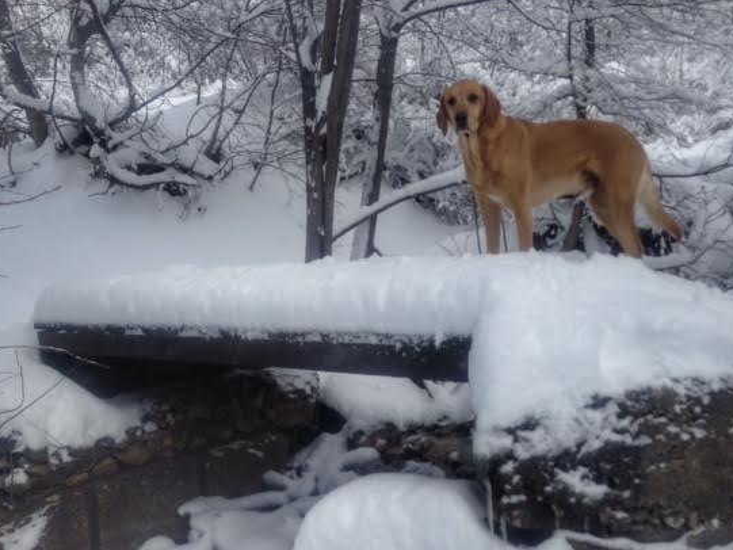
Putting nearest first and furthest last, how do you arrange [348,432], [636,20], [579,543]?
[579,543]
[348,432]
[636,20]

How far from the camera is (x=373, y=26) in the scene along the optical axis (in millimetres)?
6163

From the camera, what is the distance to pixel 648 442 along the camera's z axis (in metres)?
1.65

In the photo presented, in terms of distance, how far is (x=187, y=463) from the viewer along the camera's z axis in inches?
140

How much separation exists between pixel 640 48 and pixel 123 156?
4.76 metres

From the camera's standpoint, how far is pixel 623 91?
5.41 metres

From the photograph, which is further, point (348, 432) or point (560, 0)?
point (560, 0)

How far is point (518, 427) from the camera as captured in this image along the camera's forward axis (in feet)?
5.46

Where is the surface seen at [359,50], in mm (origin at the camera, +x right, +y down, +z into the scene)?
(-63, -2110, 6301)

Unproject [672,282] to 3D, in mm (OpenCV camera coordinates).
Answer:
(1048, 26, 2263)

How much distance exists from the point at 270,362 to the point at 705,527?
1587 mm

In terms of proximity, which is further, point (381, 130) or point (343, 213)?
point (343, 213)

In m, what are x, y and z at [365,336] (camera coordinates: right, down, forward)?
(0.00, 0.22, 2.35)

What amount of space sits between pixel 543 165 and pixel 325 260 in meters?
1.28

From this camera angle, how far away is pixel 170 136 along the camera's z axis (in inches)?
273

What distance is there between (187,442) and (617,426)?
251cm

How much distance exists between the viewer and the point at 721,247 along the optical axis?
5.12 metres

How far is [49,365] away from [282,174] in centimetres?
424

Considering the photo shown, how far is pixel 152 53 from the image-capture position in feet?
22.2

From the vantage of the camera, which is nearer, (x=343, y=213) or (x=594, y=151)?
(x=594, y=151)

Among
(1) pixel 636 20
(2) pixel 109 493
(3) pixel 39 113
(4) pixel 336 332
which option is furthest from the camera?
(3) pixel 39 113

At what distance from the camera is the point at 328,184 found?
4.34 meters

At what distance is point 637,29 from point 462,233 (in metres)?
2.42
